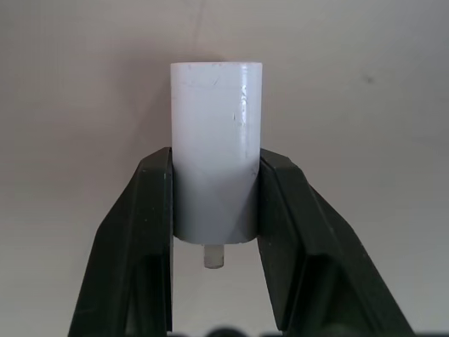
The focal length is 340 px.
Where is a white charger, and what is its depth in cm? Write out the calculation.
Position in the image: (215, 152)
Opposite edges: (173, 165), (258, 165)
Span in the image = 258 − 173 = 85 px
True span ≈ 2.2 cm
Depth = focal length × true span ÷ span in the image = 340 × 2.2 ÷ 85 = 8.8 cm
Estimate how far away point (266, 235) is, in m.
0.08
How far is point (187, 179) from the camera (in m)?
0.09
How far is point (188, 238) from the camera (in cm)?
8.7
